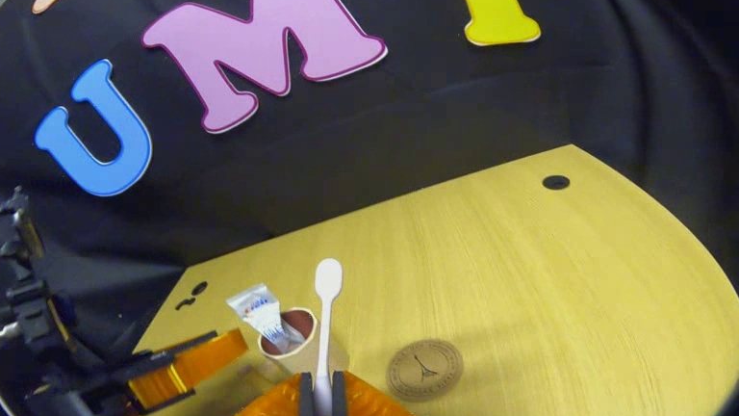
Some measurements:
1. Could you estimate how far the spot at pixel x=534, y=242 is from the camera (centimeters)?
It's roughly 40.9 cm from the lens.
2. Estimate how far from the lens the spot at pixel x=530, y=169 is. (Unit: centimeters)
Close to 56.9 cm.
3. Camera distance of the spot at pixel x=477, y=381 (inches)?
Looks like 10.2 in.
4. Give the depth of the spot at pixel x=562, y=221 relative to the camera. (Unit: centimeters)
Its depth is about 41.8 cm.
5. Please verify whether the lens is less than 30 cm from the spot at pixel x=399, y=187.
nope
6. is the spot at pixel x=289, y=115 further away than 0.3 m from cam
yep
